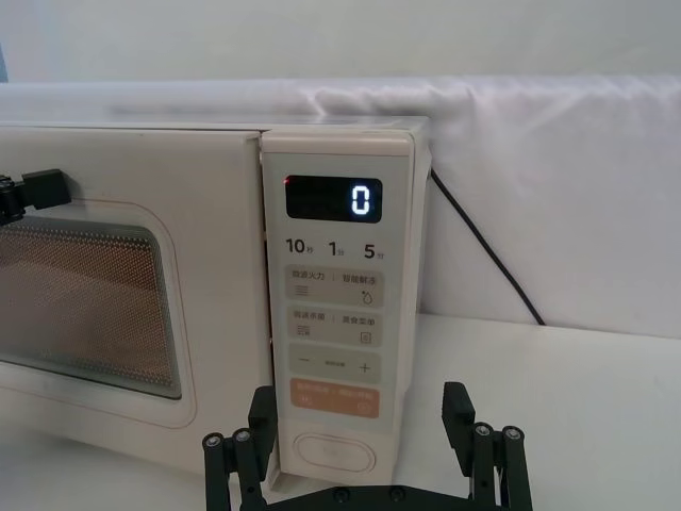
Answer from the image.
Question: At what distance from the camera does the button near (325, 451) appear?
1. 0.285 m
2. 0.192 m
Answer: 1

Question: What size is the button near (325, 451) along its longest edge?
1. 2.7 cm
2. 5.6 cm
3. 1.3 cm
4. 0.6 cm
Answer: 2

